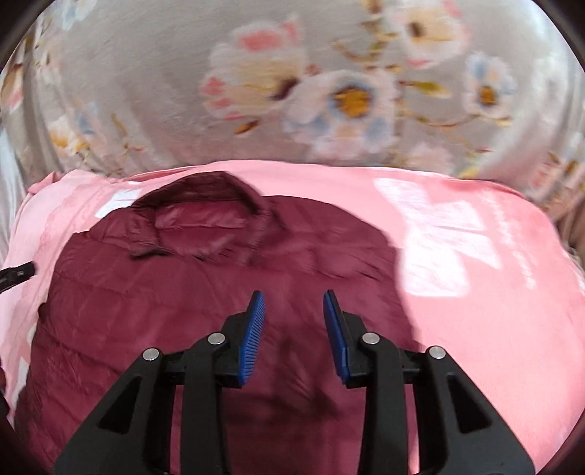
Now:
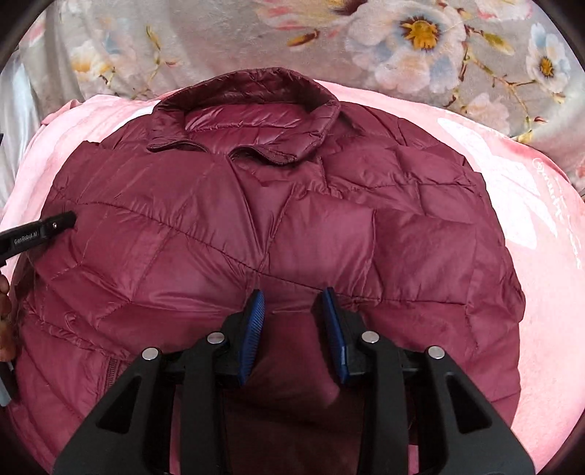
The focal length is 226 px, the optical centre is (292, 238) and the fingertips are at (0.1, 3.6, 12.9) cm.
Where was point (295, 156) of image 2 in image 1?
[242, 259]
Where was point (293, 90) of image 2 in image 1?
[235, 190]
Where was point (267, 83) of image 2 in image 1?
[215, 184]
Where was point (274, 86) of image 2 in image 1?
[221, 186]
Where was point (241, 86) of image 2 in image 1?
[196, 187]
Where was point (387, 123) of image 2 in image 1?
[312, 215]
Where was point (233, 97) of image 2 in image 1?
[191, 196]
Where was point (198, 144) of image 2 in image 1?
[168, 249]
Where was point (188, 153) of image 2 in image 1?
[161, 257]
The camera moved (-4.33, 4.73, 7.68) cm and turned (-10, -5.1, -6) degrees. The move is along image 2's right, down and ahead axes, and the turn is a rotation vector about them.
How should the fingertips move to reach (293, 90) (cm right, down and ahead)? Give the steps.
Match in image 1: (235, 190)
Lens distortion: too large to triangulate
Estimated depth ≈ 23.1 cm
Right of the camera ≈ 0.1 cm
Down from the camera ≈ -17.8 cm
Offset = (right, down, depth) − fingertips = (0.1, -17.8, 23.1) − (0.1, 3.6, 12.9) = (0.0, -21.4, 10.2) cm
Would the fingertips close on that exact spot? no
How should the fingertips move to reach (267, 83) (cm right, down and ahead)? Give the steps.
Match in image 1: (215, 184)
Lens distortion: too large to triangulate
Estimated depth ≈ 23.1 cm
Right of the camera ≈ -3.1 cm
Down from the camera ≈ -19.2 cm
Offset = (right, down, depth) − fingertips = (-3.1, -19.2, 23.1) − (0.1, 3.6, 12.9) = (-3.2, -22.8, 10.2) cm
Would the fingertips close on that exact spot? no
